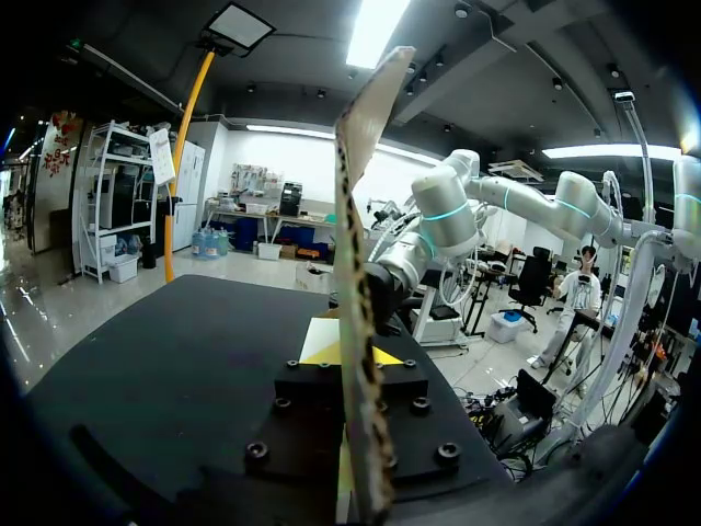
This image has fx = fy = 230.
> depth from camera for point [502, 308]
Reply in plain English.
Point [502, 308] appears at a camera distance of 3.125 m.
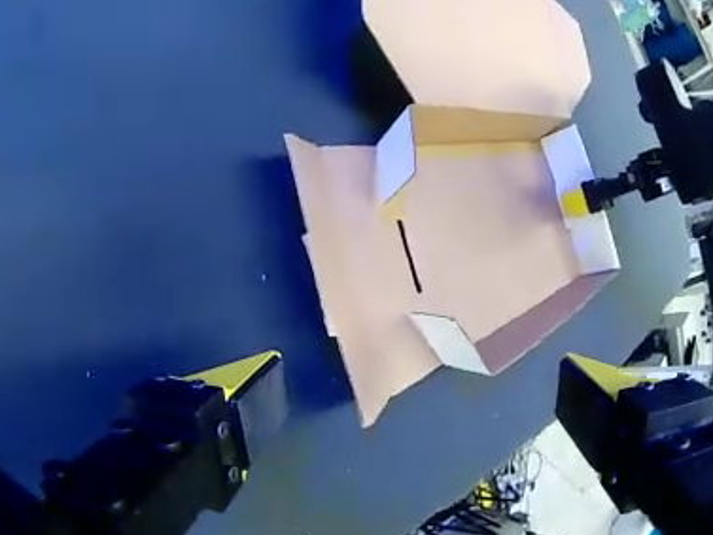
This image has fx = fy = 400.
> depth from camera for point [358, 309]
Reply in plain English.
Point [358, 309] appears at a camera distance of 0.216 m.
